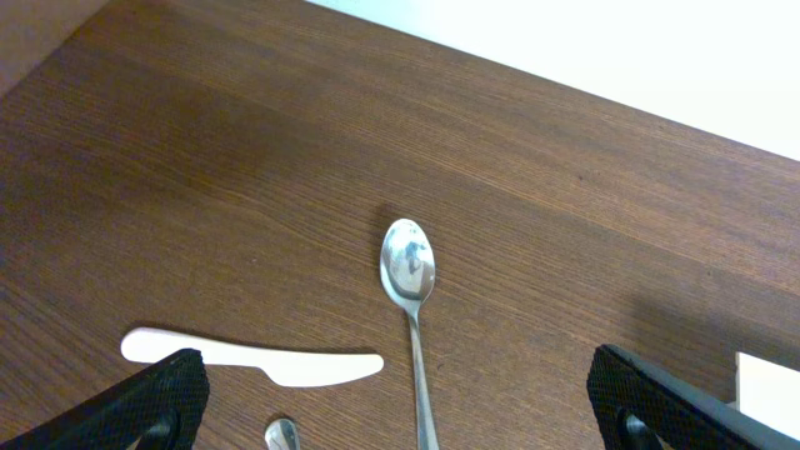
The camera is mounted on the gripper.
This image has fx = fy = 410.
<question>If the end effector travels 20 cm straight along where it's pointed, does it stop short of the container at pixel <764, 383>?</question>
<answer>no</answer>
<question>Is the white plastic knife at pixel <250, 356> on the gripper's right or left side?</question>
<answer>left</answer>
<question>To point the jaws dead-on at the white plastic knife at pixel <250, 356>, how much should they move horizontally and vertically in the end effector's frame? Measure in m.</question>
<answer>left: 0.104 m and down: 0.131 m</answer>
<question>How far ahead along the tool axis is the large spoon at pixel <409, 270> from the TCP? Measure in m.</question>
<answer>0.181 m</answer>
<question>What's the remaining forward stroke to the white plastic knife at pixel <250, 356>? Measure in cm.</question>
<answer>13.9 cm</answer>
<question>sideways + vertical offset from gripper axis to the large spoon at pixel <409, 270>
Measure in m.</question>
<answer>right: 0.006 m and down: 0.087 m</answer>
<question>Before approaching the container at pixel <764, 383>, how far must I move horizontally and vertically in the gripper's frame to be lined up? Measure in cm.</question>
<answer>right: 21.4 cm and down: 11.5 cm</answer>
